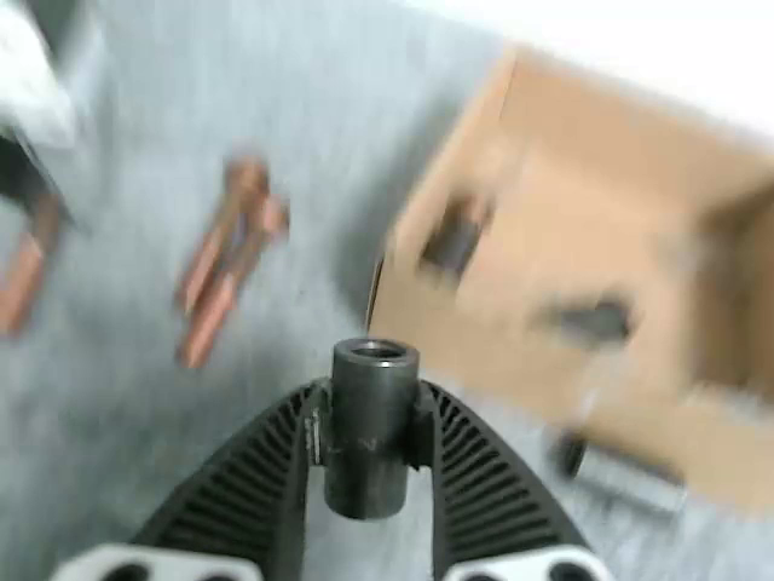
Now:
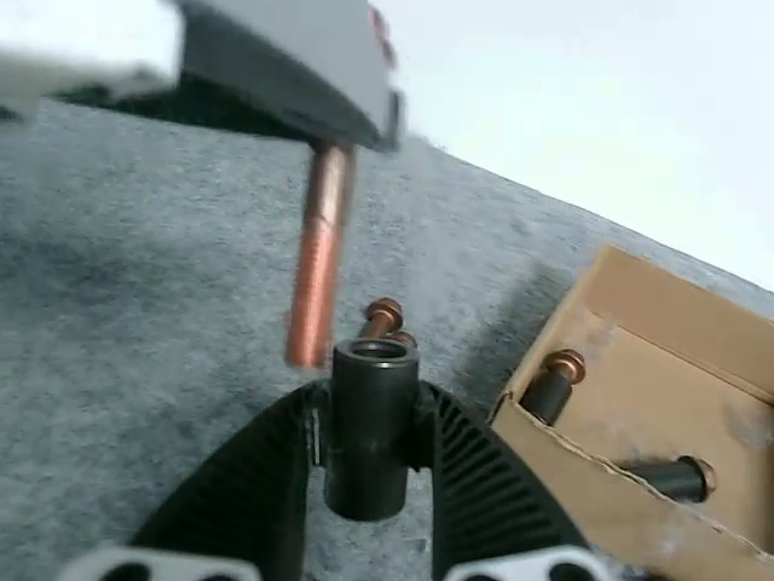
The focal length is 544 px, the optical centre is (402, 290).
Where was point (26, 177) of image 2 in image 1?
out of view
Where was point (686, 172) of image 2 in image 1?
out of view
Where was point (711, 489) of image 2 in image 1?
[635, 326]
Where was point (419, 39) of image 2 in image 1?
out of view
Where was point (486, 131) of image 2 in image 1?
out of view
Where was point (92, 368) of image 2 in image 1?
out of view
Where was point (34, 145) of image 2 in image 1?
out of view
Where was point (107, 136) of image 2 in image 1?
out of view
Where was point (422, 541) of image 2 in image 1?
hidden
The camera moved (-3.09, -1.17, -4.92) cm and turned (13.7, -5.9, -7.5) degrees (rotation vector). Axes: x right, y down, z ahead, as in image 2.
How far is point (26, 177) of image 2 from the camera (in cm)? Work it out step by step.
Same point in image 1: out of view, so can't triangulate
Depth ≈ 32.5 cm
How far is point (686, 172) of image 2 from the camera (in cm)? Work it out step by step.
Same point in image 1: out of view, so can't triangulate
Depth ≈ 43.3 cm
